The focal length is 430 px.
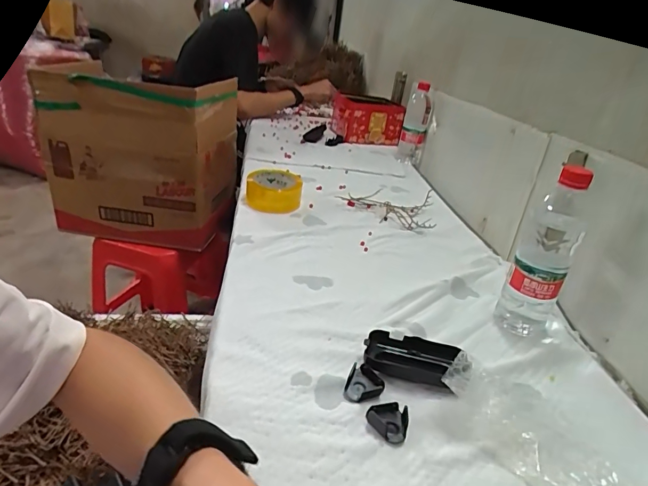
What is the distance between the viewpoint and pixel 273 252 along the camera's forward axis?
0.68m

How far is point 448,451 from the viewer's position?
38.3cm

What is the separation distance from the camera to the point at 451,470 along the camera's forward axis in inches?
14.50

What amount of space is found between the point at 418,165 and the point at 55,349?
3.601 feet

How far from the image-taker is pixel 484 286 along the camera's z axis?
0.66m

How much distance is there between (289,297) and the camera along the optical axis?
571 mm

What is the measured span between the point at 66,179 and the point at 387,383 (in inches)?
43.79

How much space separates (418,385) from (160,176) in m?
0.92

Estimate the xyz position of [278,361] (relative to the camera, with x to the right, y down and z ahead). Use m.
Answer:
(-0.048, 0.127, 0.457)

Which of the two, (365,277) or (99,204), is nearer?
(365,277)

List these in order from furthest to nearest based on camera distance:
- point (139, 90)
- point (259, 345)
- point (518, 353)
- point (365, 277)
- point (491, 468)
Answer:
point (139, 90) → point (365, 277) → point (518, 353) → point (259, 345) → point (491, 468)

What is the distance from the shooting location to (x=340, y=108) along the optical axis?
1.57 metres

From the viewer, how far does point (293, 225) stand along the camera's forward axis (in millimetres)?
782

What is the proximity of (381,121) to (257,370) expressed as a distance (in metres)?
1.08

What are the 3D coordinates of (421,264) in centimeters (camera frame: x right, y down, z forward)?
(15.7, 3.5, 69.1)

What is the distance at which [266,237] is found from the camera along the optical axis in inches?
28.22

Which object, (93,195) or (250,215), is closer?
(250,215)

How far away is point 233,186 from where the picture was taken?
1423 millimetres

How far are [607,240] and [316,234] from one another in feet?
1.42

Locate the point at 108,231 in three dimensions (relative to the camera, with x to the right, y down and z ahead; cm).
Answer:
(-62.5, -3.3, 123.7)

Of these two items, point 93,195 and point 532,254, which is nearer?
point 532,254

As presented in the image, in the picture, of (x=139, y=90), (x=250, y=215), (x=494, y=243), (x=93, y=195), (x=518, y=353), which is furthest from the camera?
(x=93, y=195)

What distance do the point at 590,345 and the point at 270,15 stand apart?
1574mm
